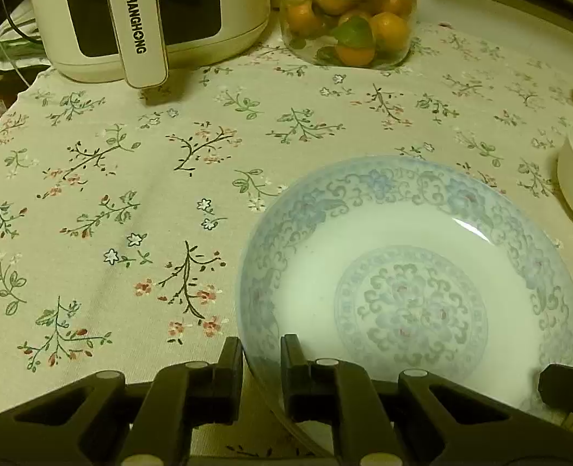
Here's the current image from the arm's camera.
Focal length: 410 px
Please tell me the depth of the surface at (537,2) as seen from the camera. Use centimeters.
41.9 cm
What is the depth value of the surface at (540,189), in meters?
0.286 m
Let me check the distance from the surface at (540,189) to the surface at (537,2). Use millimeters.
350 mm
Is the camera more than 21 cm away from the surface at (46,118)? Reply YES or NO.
YES
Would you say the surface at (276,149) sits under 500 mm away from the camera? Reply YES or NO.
YES
